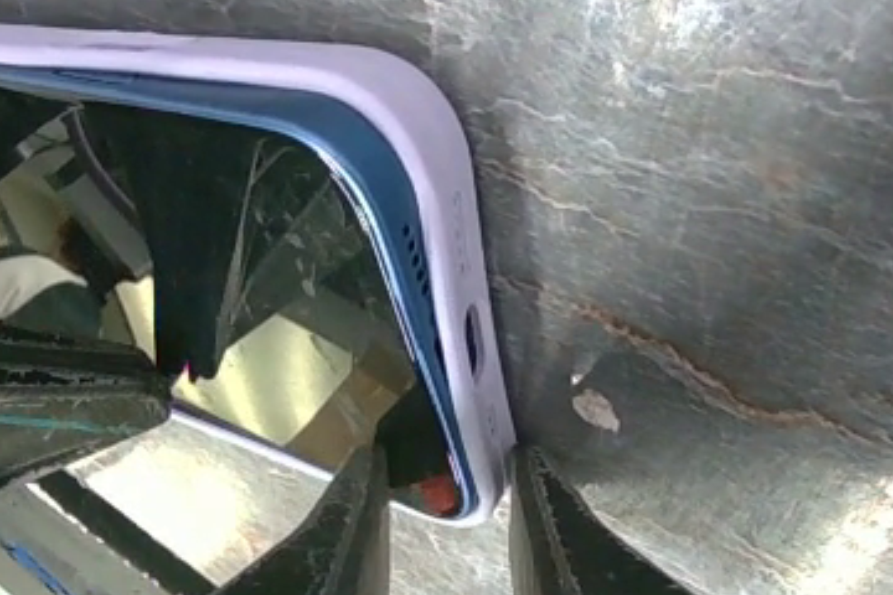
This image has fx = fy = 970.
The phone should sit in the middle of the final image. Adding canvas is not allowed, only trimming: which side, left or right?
right
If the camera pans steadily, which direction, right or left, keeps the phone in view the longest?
left
